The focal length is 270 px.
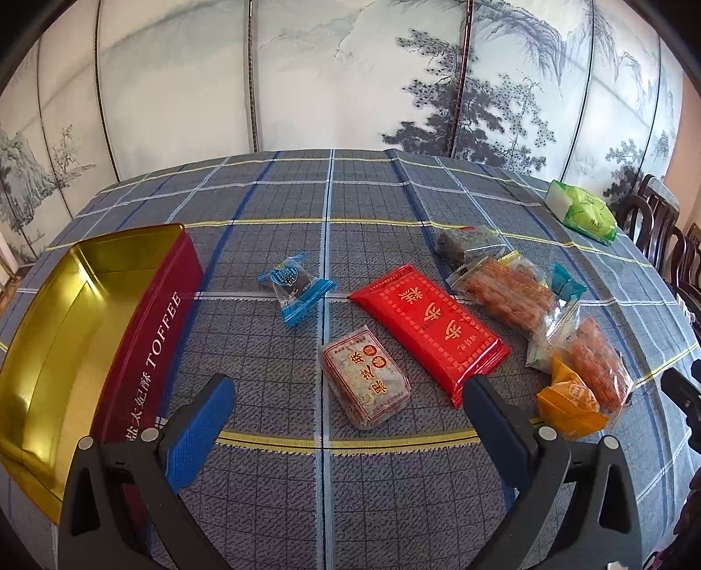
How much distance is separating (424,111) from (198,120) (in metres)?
0.568

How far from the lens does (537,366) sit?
15.6 centimetres

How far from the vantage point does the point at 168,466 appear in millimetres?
51

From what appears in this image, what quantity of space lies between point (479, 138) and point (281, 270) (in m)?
0.681

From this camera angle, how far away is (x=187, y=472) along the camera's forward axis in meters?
0.059

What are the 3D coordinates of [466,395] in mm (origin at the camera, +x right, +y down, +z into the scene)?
(47, 39, 96)

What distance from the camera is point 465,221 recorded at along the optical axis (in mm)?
298

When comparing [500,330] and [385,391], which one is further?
[500,330]

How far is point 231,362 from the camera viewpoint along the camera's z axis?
0.161m

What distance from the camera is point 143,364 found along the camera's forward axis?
0.404 feet

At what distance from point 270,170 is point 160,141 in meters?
0.475

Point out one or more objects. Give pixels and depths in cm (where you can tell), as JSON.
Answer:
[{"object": "painted folding screen", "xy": [307, 75], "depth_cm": 45.5}, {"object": "long red pack", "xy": [432, 327], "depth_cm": 17.2}, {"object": "speckled clear-wrapped cake", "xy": [366, 379]}, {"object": "orange packet", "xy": [570, 406]}, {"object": "open red toffee tin", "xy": [79, 333]}, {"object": "blue candy", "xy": [296, 285], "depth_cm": 18.5}]

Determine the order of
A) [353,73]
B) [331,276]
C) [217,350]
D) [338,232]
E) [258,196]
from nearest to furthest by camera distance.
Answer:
[217,350]
[331,276]
[338,232]
[258,196]
[353,73]

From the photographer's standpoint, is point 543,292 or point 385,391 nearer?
point 385,391

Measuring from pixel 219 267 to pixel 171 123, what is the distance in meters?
0.618

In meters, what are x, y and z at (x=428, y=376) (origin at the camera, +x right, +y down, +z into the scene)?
(0.050, 0.050, 0.161)

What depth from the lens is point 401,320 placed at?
0.577 feet

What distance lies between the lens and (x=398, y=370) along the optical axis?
13.7 centimetres
